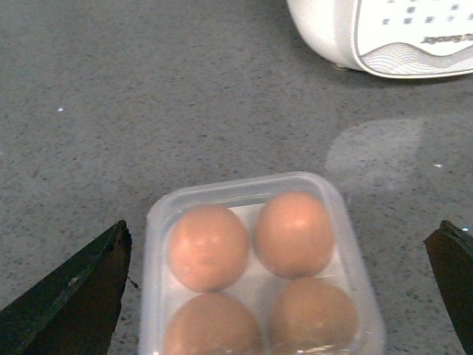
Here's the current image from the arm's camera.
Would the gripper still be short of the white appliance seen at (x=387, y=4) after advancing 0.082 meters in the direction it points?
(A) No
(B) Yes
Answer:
B
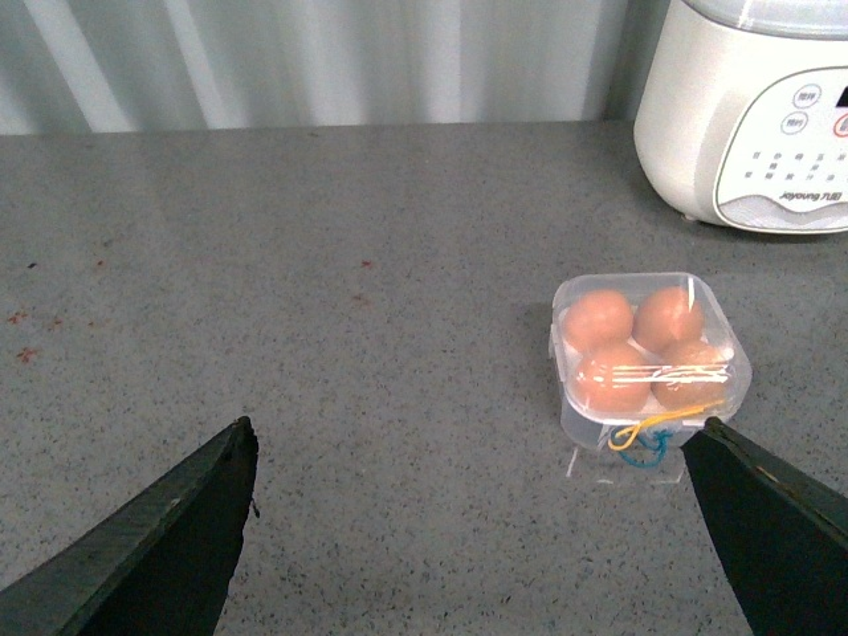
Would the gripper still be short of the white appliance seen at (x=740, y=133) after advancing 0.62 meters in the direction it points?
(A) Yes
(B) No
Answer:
B
